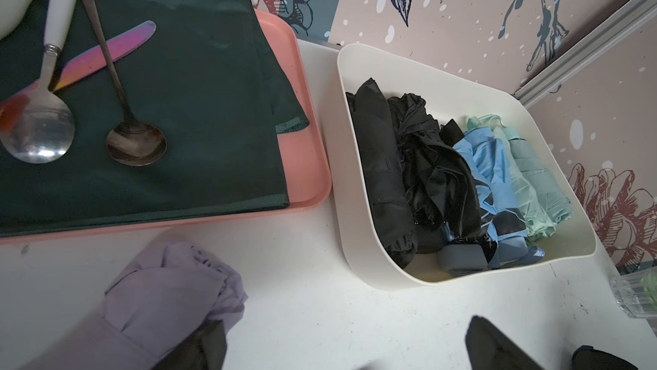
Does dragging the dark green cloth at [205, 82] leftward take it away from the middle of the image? yes
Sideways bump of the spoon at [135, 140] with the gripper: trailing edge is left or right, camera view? right
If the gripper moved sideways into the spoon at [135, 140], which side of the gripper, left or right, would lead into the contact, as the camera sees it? left
